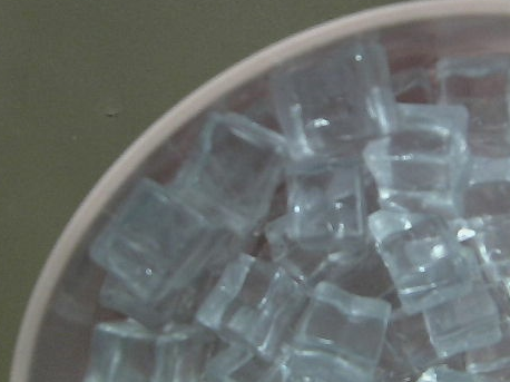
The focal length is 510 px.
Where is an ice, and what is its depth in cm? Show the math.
Pixel: (145, 371)
Opposite edges: (92, 354), (204, 379)
Size in pixels = sqrt((204 - 92)**2 + (379 - 354)**2) = 115 px
Physical size ~ 3.2 cm
Depth = focal length * physical size / size in pixels = 510 * 3.2 / 115 = 14.2 cm
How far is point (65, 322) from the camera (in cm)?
11.2
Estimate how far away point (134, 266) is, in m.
0.116
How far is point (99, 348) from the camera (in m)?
0.132
